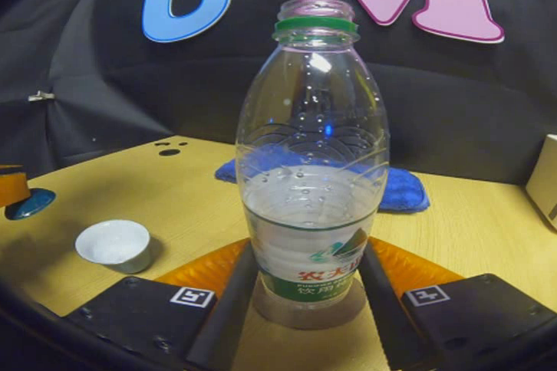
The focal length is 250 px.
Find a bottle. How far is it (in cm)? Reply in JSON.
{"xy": [311, 161], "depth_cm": 8.8}
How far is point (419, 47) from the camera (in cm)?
38.3
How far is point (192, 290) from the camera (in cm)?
8.0
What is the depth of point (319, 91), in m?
0.084
